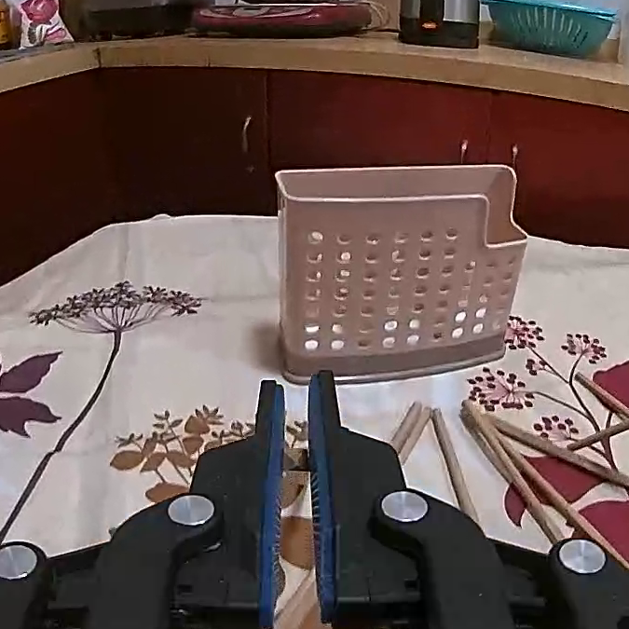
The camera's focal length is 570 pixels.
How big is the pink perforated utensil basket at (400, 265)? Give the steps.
Actual size ≈ 15.8 cm
Opposite edges: (399, 166), (405, 376)
Apparent size = √((405 − 399)² + (376 − 166)²) = 210 px
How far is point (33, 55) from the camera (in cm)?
89.6
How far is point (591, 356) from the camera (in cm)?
44.1
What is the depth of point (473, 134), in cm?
80.3
